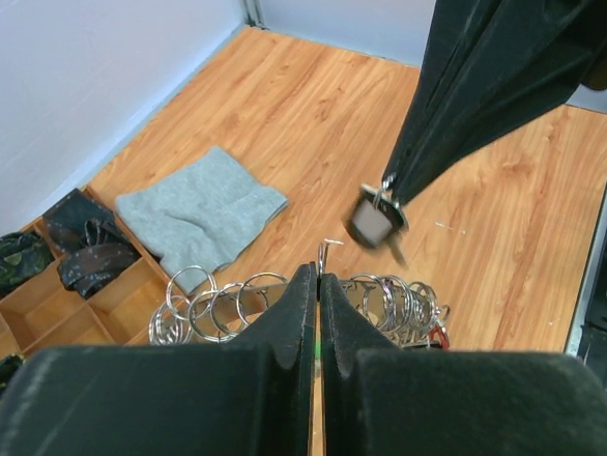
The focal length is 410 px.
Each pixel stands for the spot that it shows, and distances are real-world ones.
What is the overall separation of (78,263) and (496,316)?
0.488 metres

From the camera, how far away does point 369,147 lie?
62.2 cm

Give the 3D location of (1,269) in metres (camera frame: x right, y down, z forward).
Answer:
(-0.370, 0.051, 0.506)

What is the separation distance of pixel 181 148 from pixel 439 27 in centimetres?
61.1

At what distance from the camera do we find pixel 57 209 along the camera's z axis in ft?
1.712

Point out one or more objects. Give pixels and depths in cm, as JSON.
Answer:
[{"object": "key", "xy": [373, 221], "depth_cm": 15.5}]

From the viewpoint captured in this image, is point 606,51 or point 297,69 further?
point 297,69

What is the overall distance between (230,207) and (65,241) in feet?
0.684

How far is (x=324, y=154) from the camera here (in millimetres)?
627

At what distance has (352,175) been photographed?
1.961 ft

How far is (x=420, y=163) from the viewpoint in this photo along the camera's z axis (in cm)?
13.8

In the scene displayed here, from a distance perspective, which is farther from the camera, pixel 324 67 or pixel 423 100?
pixel 324 67

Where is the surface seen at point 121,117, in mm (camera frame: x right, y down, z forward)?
(-314, -191, 709)

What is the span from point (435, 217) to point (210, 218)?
1.004ft

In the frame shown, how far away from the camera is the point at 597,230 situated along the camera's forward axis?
1.627ft

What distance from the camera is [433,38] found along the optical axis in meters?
0.122

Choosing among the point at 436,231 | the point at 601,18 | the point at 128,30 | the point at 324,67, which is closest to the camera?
the point at 601,18

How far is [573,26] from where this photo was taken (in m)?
0.123
